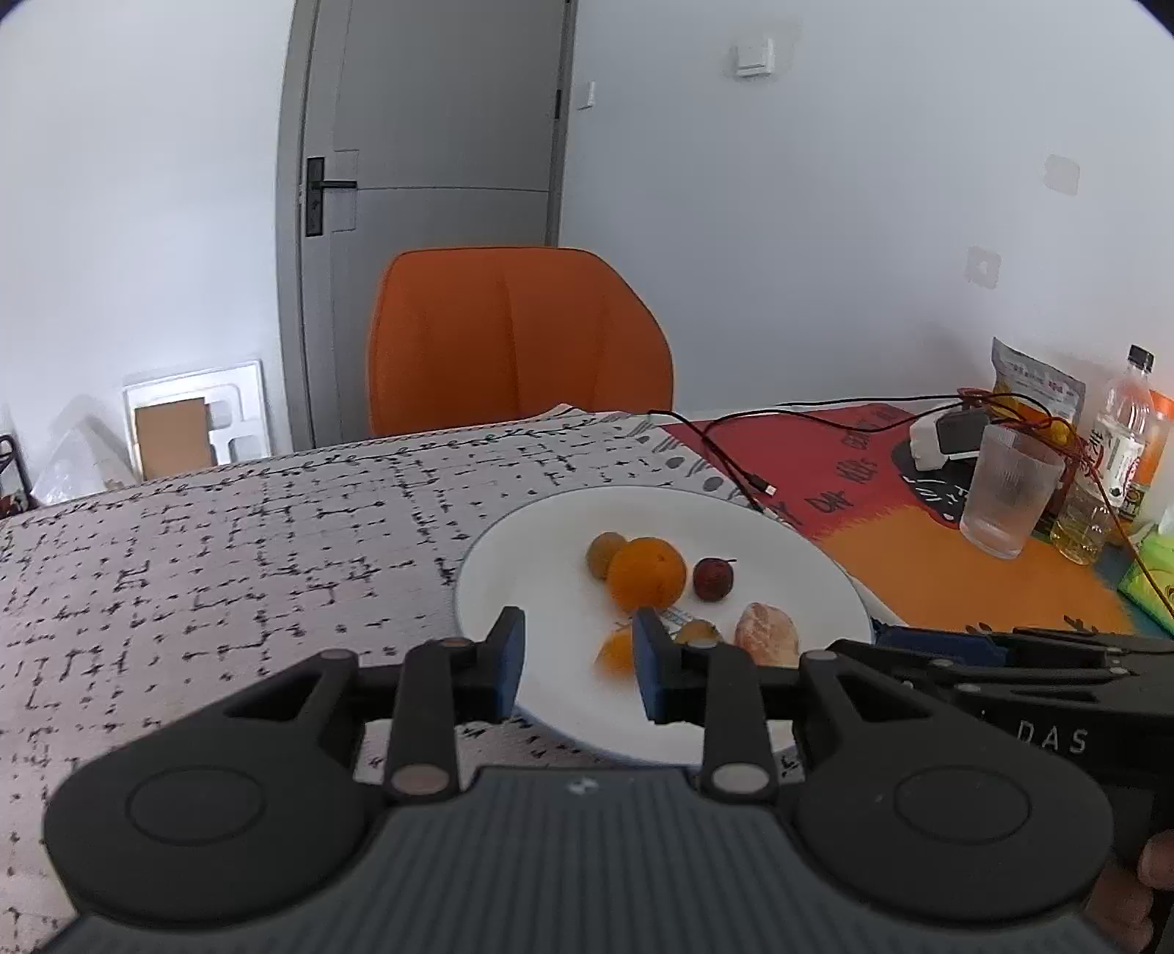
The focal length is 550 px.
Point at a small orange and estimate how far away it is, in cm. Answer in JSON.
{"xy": [646, 574], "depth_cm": 27.6}
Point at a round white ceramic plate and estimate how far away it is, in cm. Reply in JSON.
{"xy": [527, 561], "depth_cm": 29.3}
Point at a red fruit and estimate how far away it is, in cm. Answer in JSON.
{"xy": [711, 574], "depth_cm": 29.7}
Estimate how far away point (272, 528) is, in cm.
32.9
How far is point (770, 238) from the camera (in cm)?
93.2
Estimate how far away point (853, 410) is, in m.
0.690
